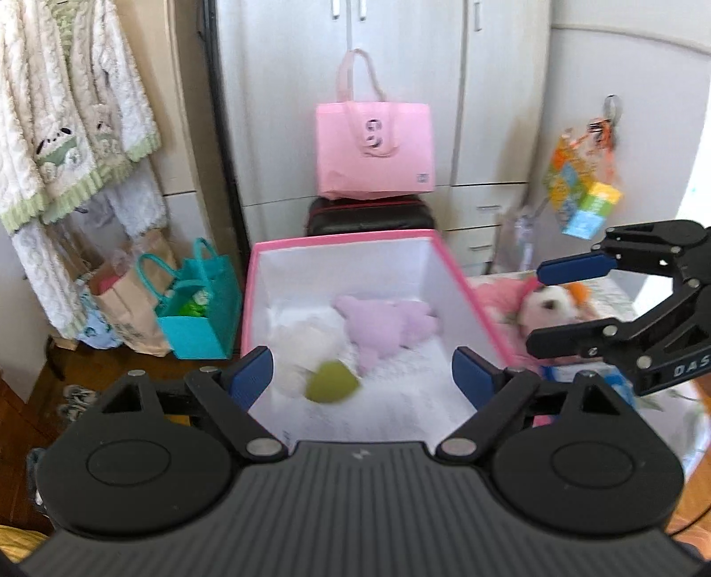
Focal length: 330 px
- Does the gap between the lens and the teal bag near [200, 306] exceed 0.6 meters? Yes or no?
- yes
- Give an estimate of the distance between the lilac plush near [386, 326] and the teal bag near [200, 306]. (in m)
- 0.738 meters
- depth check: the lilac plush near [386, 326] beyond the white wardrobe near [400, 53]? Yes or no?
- no
